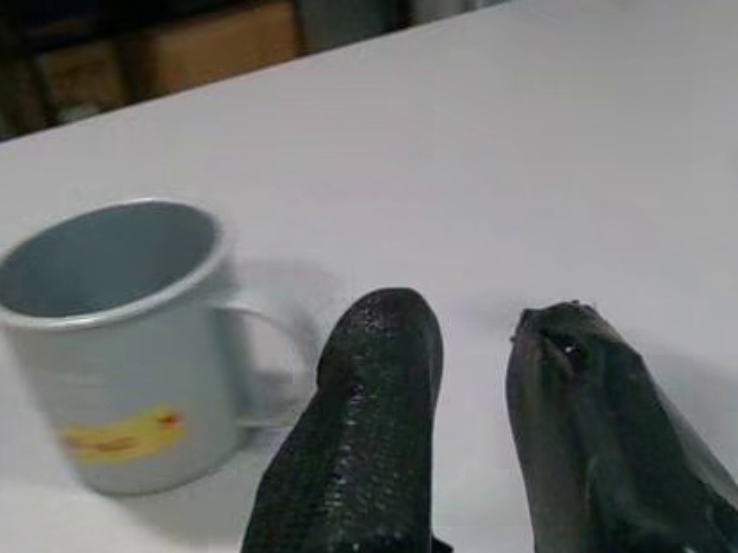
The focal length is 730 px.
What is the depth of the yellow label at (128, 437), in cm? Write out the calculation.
Physical size ≈ 4.1 cm
Opposite edges: (67, 451), (184, 425)
Size in the image = √((184 − 67)² + (451 − 425)²) = 120 px
Distance = focal length × physical size ÷ size in the image = 730 × 4.1 ÷ 120 = 24.9 cm
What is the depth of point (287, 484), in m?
0.064
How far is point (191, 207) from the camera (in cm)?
26.8
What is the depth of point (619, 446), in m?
0.066
